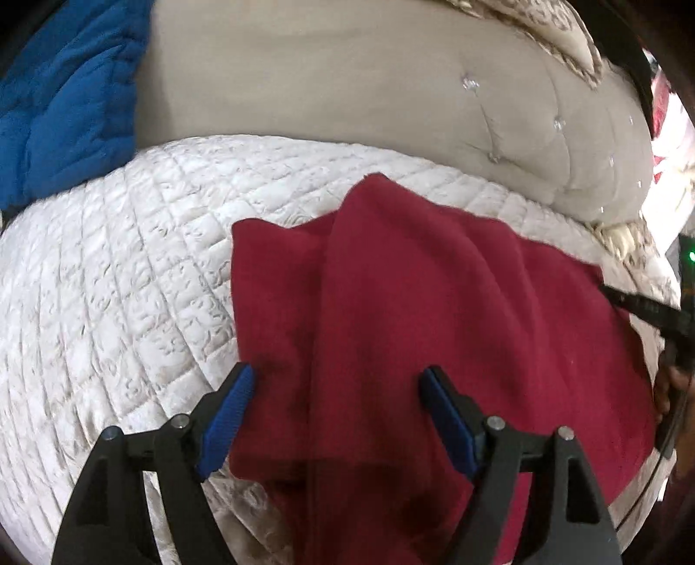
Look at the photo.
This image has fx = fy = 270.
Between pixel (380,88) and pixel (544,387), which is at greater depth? Pixel (380,88) is more distant.
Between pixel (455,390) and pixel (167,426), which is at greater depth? Pixel (455,390) is more distant.
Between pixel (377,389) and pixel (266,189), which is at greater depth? Pixel (266,189) is more distant.
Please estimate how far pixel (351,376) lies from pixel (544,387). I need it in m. Around 0.119 m.
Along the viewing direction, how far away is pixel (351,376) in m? Maybe 0.105 m.
